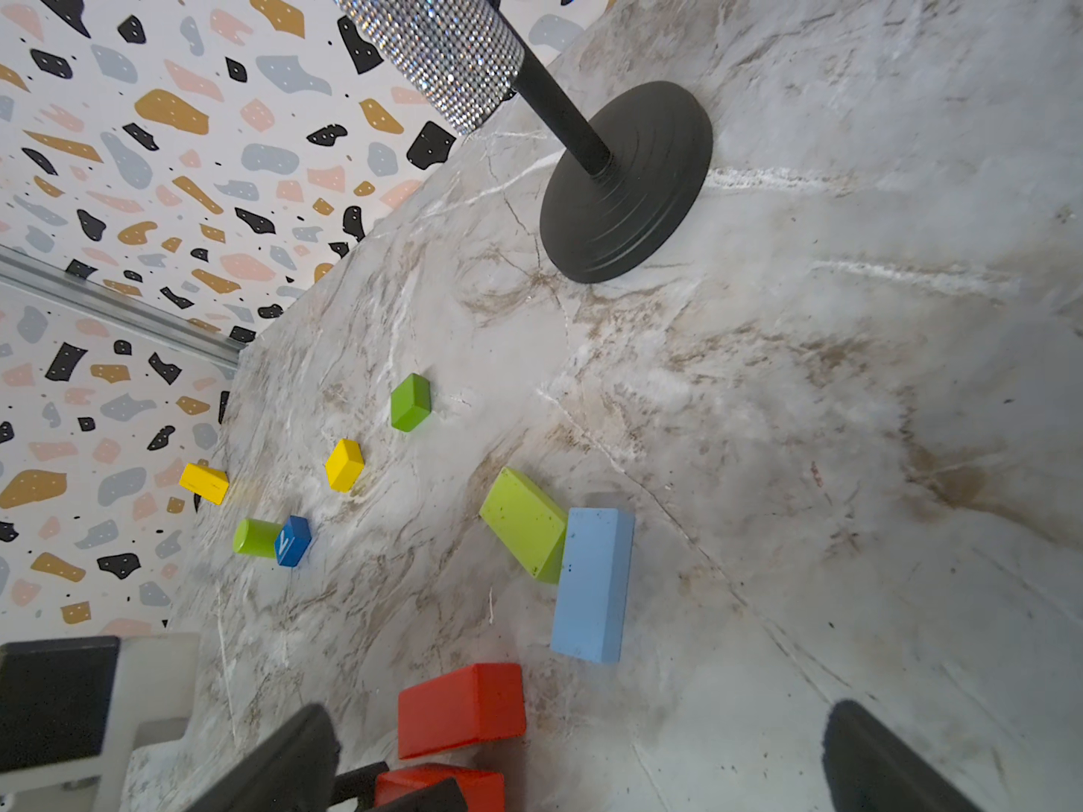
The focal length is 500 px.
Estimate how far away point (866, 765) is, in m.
0.081
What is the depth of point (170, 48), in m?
0.437
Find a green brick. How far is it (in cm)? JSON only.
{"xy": [410, 404], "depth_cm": 36.2}
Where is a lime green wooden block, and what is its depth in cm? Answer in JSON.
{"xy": [519, 510], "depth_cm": 25.9}
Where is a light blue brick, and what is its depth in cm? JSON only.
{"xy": [589, 616], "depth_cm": 21.3}
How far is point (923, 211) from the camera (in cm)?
18.6
